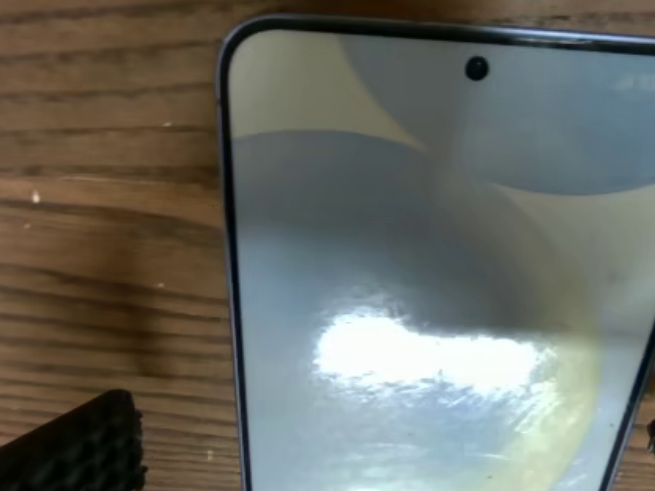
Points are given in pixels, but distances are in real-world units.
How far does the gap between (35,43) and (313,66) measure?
4.6 centimetres

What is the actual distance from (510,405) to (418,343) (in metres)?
0.023

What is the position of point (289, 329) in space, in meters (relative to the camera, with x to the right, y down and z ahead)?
(-0.007, 0.015, 0.095)

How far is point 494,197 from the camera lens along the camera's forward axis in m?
0.079

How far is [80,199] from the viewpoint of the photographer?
9.7cm

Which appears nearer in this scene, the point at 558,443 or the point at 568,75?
the point at 568,75

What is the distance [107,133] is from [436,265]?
0.199ft

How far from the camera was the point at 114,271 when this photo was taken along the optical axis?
0.102 meters

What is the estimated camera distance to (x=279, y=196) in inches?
3.34

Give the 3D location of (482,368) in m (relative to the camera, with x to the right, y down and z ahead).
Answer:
(0.029, 0.023, 0.092)

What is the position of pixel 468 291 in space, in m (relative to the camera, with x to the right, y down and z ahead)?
(0.025, 0.008, 0.087)

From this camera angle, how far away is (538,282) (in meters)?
0.084

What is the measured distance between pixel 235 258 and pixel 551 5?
66 mm

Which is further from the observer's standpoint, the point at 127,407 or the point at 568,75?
the point at 127,407

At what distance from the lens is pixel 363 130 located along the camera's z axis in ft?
0.258

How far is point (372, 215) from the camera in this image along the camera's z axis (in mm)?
84

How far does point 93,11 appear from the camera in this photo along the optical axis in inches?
3.28

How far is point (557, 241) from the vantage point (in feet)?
0.265

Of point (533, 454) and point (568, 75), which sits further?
point (533, 454)

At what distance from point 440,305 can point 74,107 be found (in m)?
0.071

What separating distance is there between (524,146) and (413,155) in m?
0.017
